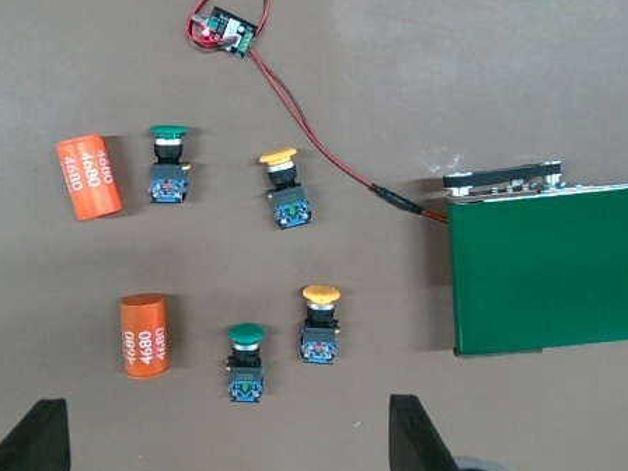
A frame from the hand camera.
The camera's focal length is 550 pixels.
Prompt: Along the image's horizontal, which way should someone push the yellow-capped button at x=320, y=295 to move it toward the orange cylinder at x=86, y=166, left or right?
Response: Left.

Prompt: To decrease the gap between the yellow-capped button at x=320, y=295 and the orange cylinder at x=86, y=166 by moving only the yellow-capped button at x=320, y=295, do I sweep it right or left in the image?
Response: Left.

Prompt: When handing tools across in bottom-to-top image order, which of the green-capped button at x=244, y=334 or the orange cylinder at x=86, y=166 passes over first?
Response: The green-capped button.

